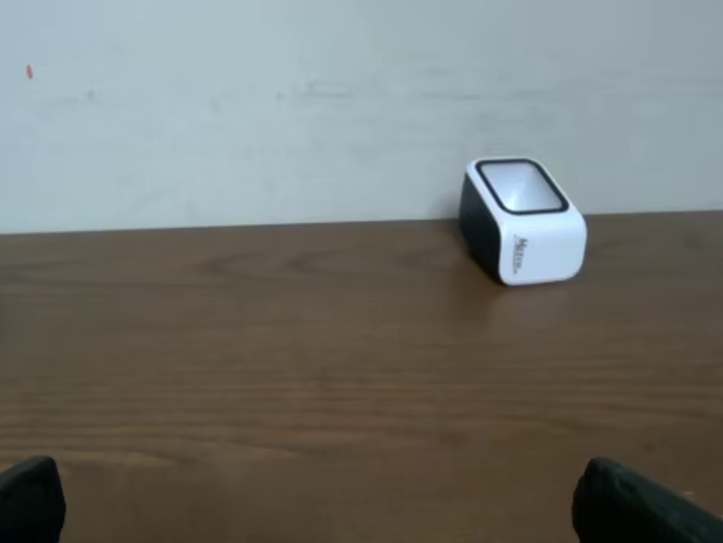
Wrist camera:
How wide must the gripper open to fit around the white box-shaped barcode scanner? Round it.
Answer:
Around 0.11 m
